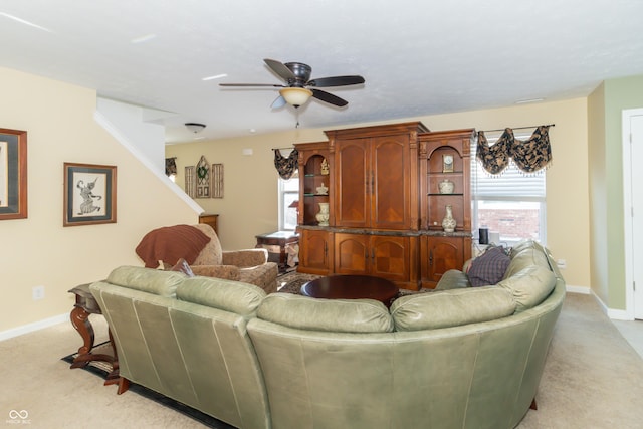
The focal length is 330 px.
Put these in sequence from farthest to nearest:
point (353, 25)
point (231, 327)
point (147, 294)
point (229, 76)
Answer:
point (229, 76)
point (353, 25)
point (147, 294)
point (231, 327)

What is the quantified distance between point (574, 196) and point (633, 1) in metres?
2.85

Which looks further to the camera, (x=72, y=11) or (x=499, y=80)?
(x=499, y=80)

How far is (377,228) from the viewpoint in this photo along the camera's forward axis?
16.0 ft

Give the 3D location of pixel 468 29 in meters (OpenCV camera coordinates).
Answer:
(1.09, -1.36, 2.46)

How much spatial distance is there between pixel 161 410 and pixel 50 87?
3.43 metres

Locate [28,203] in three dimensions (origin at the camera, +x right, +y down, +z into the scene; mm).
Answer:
(-2918, -110, 3328)

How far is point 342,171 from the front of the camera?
16.8ft

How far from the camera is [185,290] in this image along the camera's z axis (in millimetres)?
1798

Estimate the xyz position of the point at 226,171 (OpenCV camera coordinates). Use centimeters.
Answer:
(-201, -91, 707)

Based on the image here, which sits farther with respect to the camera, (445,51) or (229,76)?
(229,76)

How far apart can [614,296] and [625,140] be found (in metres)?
1.66

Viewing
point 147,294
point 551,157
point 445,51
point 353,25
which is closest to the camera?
point 147,294

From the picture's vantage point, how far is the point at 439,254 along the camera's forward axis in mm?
4621

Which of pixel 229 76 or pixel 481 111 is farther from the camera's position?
pixel 481 111

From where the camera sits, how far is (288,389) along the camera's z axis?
1.52 metres

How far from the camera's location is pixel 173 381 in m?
1.96

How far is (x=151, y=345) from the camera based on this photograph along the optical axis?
77.3 inches

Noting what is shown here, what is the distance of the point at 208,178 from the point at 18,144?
4108 mm

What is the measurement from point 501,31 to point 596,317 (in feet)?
10.2

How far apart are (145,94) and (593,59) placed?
4708 mm

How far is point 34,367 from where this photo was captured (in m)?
2.62

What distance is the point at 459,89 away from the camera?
3867mm
